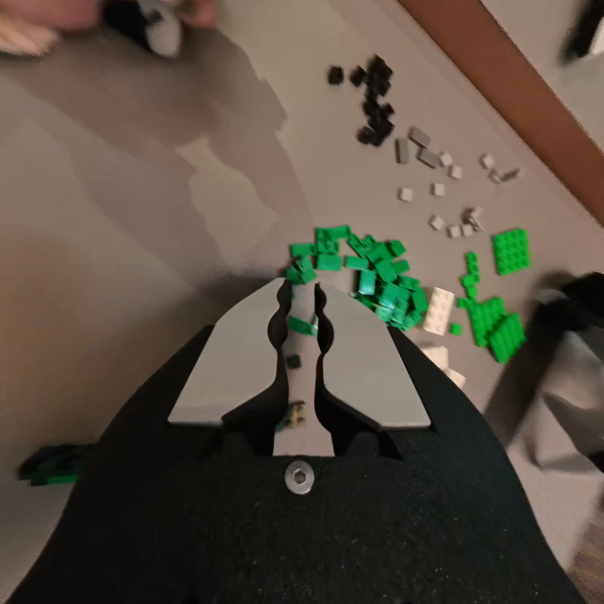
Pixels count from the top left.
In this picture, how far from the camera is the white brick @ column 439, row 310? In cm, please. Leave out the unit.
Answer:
18.5
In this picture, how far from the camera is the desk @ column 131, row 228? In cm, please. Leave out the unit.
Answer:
14.0
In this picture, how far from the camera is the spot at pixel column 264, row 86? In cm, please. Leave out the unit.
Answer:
15.2
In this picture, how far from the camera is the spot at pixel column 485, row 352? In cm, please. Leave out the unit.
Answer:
21.1
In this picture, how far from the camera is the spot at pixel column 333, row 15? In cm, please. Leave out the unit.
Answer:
15.9
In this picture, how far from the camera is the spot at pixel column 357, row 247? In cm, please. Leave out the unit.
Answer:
17.3
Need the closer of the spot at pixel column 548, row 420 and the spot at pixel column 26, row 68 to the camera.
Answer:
spot at pixel column 26, row 68
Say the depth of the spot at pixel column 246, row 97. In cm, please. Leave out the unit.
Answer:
15.0
